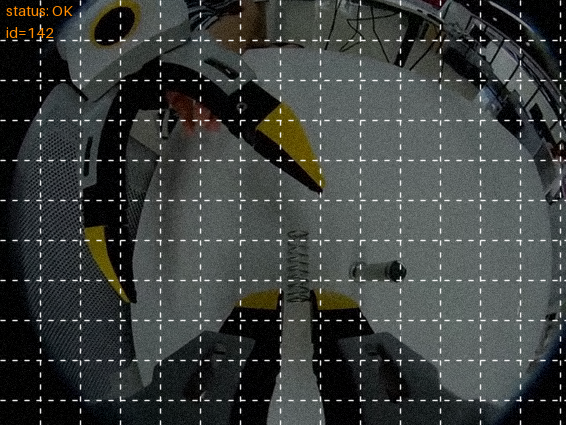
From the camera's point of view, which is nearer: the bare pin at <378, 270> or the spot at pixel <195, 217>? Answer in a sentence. The nearer to the camera, of the bare pin at <378, 270> and the spot at pixel <195, 217>, is the bare pin at <378, 270>.
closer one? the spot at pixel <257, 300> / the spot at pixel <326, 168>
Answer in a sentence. Comparing the spot at pixel <257, 300> with the spot at pixel <326, 168>, the nearer to the camera is the spot at pixel <257, 300>.
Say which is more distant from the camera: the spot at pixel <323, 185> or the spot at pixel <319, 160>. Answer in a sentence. Between the spot at pixel <319, 160> and the spot at pixel <323, 185>, the one that lies farther from the camera is the spot at pixel <319, 160>.
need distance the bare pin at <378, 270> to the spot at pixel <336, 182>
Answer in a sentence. A string stretched from the bare pin at <378, 270> to the spot at pixel <336, 182> would measure 8.9 centimeters.
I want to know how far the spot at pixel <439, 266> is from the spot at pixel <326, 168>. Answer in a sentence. The real-world distance between the spot at pixel <439, 266> and the spot at pixel <326, 168> is approximately 14.1 centimeters.
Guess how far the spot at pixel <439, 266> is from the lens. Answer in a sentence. Looking through the camera, the spot at pixel <439, 266> is about 12.7 centimeters away.
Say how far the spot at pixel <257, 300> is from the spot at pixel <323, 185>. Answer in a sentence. As the crow flies, the spot at pixel <257, 300> to the spot at pixel <323, 185> is 6.8 centimeters.
